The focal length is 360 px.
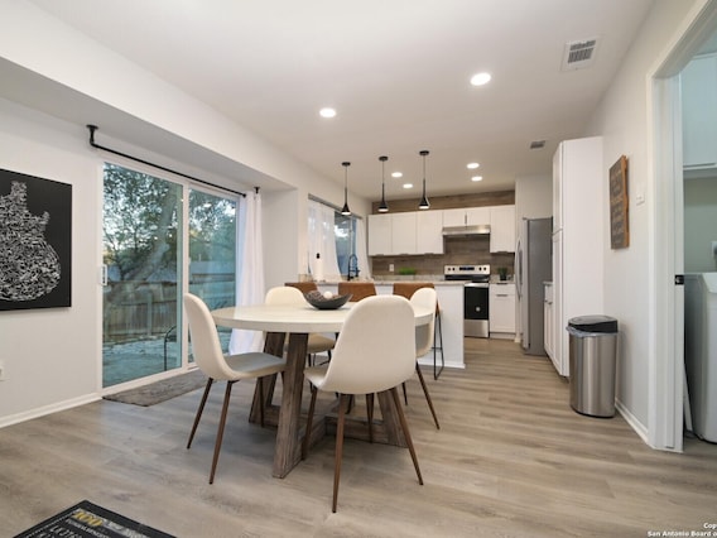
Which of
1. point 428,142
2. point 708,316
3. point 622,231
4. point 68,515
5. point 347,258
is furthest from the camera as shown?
point 347,258

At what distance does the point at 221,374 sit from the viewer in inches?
69.4

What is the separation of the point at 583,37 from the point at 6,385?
446cm

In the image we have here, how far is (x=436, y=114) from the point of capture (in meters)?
3.42

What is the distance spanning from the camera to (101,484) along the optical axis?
5.45 feet

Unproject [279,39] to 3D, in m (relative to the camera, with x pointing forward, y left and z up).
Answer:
(2.35, 0.52, 1.51)

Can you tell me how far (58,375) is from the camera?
2633 millimetres

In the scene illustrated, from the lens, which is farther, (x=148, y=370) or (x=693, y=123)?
(x=148, y=370)

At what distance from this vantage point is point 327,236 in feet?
18.5

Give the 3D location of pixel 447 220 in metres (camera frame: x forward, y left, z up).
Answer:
(6.38, -1.58, 0.87)

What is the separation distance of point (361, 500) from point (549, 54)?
302cm

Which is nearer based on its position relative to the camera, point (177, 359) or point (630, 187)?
point (630, 187)

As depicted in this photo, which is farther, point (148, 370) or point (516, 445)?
point (148, 370)

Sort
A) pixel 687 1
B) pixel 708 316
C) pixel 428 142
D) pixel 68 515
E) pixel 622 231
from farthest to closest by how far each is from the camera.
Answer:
pixel 428 142, pixel 622 231, pixel 708 316, pixel 687 1, pixel 68 515

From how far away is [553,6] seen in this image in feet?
6.87

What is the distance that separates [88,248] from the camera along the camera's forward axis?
2.84 meters

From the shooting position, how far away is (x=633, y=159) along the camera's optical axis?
2.30 meters

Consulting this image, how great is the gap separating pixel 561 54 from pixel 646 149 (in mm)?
989

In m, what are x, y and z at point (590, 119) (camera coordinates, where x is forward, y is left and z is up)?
(3.49, -2.24, 1.45)

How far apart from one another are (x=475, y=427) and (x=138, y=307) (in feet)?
10.2

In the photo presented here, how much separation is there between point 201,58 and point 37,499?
2714 millimetres

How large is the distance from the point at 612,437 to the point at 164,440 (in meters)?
2.69

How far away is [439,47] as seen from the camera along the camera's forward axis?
2434mm
